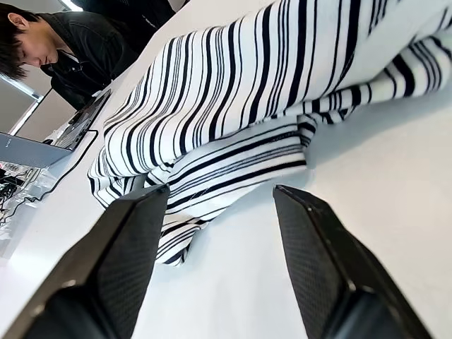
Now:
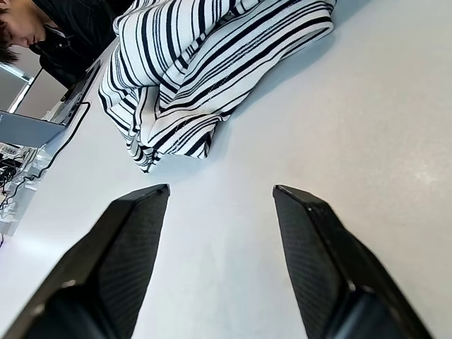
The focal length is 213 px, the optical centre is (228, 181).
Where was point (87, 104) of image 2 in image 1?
[95, 131]
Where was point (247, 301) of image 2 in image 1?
out of view
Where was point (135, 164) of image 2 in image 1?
hidden
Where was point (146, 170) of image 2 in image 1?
hidden
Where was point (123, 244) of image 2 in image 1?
on the gripper
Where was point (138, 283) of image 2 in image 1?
on the gripper
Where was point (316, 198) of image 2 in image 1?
on the gripper
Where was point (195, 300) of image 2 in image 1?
out of view
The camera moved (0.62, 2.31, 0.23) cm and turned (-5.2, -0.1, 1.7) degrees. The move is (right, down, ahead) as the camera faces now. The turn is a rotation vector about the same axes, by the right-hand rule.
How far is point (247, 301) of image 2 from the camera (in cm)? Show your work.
Match in image 1: out of view, so can't triangulate
Depth by eye ≈ 11.2 cm
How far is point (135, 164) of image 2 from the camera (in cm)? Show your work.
Match in image 1: hidden, so can't triangulate
Depth by eye ≈ 24.4 cm
